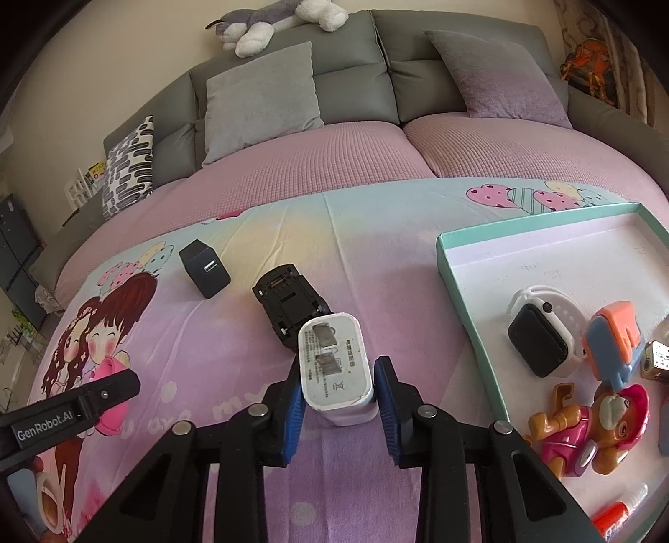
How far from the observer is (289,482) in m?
0.105

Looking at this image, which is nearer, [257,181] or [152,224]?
[257,181]

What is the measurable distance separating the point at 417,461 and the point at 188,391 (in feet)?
0.532

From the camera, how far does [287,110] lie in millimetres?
594

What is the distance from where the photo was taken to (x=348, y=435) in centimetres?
11.8

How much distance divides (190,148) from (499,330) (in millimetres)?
1169

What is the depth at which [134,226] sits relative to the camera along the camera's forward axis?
1.690 ft

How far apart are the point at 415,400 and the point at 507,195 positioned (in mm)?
251

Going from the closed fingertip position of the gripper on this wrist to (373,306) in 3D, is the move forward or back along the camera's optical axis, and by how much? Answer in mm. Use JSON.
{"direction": "forward", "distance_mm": 39}

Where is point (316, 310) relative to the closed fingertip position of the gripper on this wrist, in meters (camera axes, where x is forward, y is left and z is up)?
(0.020, 0.014, 0.028)

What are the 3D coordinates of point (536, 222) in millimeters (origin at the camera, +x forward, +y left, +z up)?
(147, -149, 55)

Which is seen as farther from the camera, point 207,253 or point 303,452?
point 207,253

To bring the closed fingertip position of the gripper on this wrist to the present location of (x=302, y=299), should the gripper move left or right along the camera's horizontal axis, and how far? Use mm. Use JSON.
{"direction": "left", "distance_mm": 24}

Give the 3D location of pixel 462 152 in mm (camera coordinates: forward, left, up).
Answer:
(358, -212, 247)

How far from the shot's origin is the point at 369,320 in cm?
16.1

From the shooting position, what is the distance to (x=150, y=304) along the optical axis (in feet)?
0.757

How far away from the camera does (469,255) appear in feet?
0.540

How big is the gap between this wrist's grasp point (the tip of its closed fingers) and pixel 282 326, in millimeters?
43

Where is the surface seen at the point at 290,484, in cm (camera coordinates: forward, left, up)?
(10.5, 2.5, -9.8)

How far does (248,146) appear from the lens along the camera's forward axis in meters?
0.644

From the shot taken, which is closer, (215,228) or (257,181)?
(215,228)

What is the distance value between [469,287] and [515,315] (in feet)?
0.142

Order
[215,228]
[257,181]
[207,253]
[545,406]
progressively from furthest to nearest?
[257,181] → [215,228] → [207,253] → [545,406]

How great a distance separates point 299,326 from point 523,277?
0.513 ft

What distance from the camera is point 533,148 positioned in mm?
309

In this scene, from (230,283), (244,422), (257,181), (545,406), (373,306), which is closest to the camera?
(244,422)

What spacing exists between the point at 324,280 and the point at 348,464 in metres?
0.130
